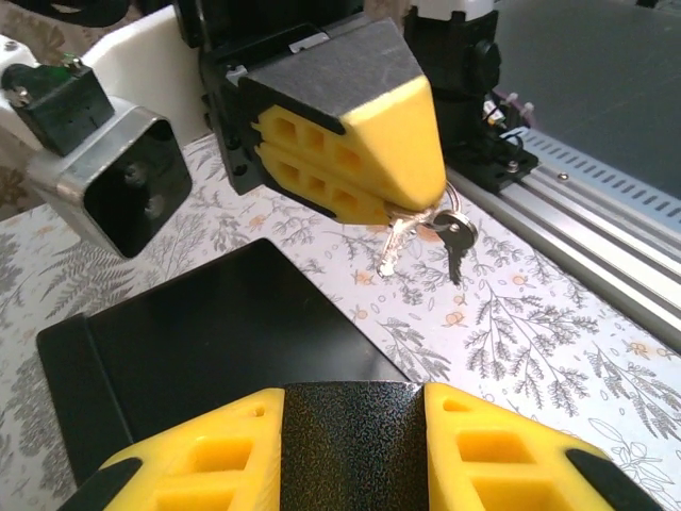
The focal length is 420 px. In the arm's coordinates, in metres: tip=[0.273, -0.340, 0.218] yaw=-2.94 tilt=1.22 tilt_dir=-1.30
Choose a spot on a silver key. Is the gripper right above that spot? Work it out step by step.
Silver key: at (408, 220)
Where the gripper would land: (352, 407)
Offset right in the image ~ 0.018 m
Offset up in the image ~ 0.060 m
Image right, in the arm's axes = (cos(yaw), sin(yaw)) = (cos(-2.94), sin(-2.94)) = (-0.980, -0.200)
Image up, in the arm's axes = (-sin(yaw), cos(yaw)) = (0.200, -0.980)
Move = offset right * image right + offset up * image up = 0.018 * (-0.980, -0.200) + 0.060 * (0.200, -0.980) = (-0.006, -0.062) m
New position = tip + move = (0.273, -0.340) + (-0.006, -0.062) = (0.267, -0.402) m
Distance to move = sqrt((-0.006)**2 + (-0.062)**2) = 0.062 m
Lined up (within 0.02 m)? 0.062 >= 0.02, so no
